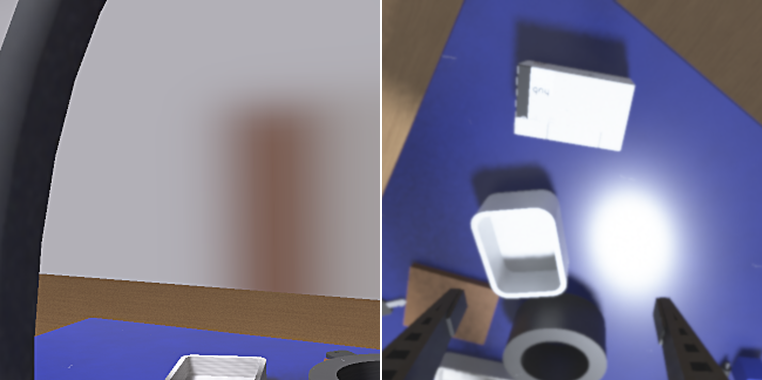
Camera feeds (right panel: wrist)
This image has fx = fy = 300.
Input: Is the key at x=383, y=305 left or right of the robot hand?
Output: left
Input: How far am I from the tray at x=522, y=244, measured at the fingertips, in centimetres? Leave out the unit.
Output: 18
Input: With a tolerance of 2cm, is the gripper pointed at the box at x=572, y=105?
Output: No
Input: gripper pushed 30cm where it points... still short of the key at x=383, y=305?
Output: No
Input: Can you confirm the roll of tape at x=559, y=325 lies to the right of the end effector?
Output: No
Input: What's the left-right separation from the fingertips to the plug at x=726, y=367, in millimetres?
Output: right: 187
